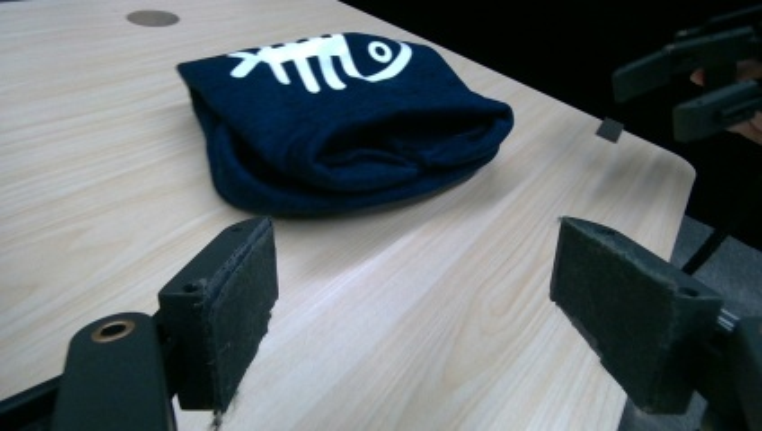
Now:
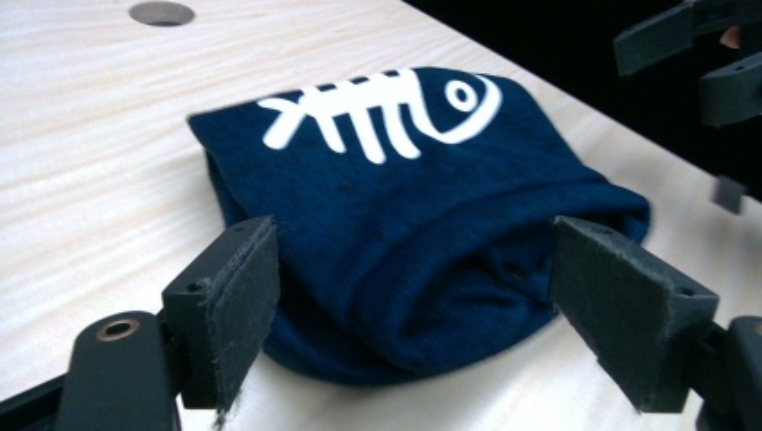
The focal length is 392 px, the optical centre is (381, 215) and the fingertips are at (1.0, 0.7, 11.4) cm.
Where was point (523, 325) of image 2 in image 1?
[414, 178]
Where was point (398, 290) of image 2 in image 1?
[315, 139]
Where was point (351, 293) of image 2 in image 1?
[287, 149]
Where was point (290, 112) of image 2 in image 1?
[250, 59]
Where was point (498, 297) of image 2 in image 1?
[393, 159]
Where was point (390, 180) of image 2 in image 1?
[323, 101]
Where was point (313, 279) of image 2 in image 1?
[262, 145]
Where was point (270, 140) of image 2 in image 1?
[235, 74]
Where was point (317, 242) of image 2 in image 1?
[267, 125]
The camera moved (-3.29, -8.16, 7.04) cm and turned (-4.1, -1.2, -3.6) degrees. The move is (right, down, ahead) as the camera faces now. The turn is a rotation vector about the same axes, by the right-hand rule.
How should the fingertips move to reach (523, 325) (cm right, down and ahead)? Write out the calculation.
In image 1: (414, 178)
Lens distortion: small
Without the rotation = (414, 178) rotated by (4.1, 1.2, 3.6) degrees = (426, 152)
Parallax in y = 152 - 325 = -173 px
Pixels from centre = 152 - 215 = -63 px
Depth = (focal length * move down - pixels from centre * move ahead) / parallax = (392 * (-8.16) - (-63) * 7.04) / (-173) = (-3198.72 - (-443.52)) / (-173) = -2755.2 / (-173) = 15.9 cm
Right of the camera = (x - centre x) * depth / focal length = (523 - 381) * 15.9 / 392 = 5.8 cm
Down from the camera = (y - centre y) * depth / focal length = (325 - 215) * 15.9 / 392 = 4.5 cm
From the fingertips = (right, down, depth) - fingertips = (5.8, 4.5, 15.9) - (1.0, 0.7, 11.4) = (4.8, 3.8, 4.5) cm
Between the fingers? no
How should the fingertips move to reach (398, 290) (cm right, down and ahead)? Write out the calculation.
In image 1: (315, 139)
Lens distortion: small
Without the rotation = (315, 139) rotated by (4.1, 1.2, 3.6) degrees = (328, 106)
Parallax in y = 106 - 290 = -184 px
Pixels from centre = 106 - 215 = -109 px
Depth = (focal length * move down - pixels from centre * move ahead) / parallax = (392 * (-8.16) - (-109) * 7.04) / (-184) = (-3198.72 - (-767.36)) / (-184) = -2431.36 / (-184) = 13.2 cm
Right of the camera = (x - centre x) * depth / focal length = (398 - 381) * 13.2 / 392 = 0.6 cm
Down from the camera = (y - centre y) * depth / focal length = (290 - 215) * 13.2 / 392 = 2.5 cm
From the fingertips = (right, down, depth) - fingertips = (0.6, 2.5, 13.2) - (1.0, 0.7, 11.4) = (-0.4, 1.8, 1.8) cm
Between the fingers? no
